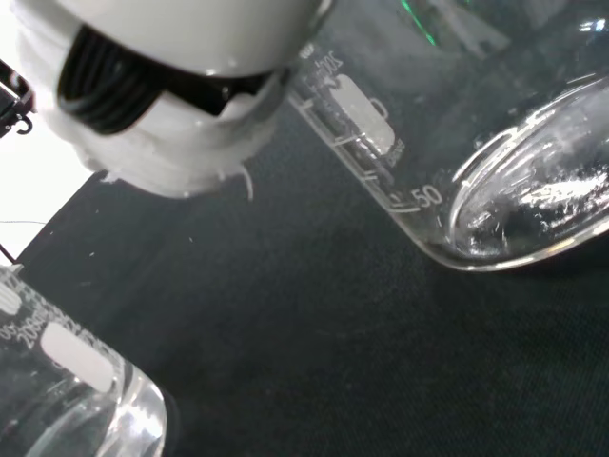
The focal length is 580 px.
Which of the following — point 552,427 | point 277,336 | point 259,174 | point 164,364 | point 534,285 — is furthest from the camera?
point 259,174

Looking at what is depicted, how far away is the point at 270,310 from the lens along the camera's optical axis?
16.5 cm

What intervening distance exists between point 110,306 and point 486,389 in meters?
0.184

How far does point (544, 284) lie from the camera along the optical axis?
0.111m

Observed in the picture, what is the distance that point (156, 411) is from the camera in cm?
15.2

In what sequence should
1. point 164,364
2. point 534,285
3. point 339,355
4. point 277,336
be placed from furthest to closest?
1. point 164,364
2. point 277,336
3. point 339,355
4. point 534,285

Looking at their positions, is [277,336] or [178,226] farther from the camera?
[178,226]

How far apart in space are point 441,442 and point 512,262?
40 mm

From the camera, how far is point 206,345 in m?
0.174

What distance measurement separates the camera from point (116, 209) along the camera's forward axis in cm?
35.9

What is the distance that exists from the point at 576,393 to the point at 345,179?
115 millimetres

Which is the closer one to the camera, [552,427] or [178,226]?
[552,427]

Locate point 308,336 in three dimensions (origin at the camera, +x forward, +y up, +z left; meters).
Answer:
(0.145, -0.027, 0.000)

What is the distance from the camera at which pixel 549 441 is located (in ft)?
0.292

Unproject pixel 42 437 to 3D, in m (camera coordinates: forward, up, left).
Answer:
(0.130, -0.046, 0.059)

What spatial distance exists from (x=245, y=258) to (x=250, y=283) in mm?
17

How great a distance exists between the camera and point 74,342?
140 mm

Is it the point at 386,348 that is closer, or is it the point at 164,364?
the point at 386,348

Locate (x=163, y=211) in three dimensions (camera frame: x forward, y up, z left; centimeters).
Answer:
(29.8, 0.9, 7.4)

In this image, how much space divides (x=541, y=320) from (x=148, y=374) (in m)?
0.124

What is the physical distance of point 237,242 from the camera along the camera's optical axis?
0.700 ft

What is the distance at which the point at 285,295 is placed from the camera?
0.166 metres

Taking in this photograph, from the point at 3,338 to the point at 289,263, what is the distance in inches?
3.16
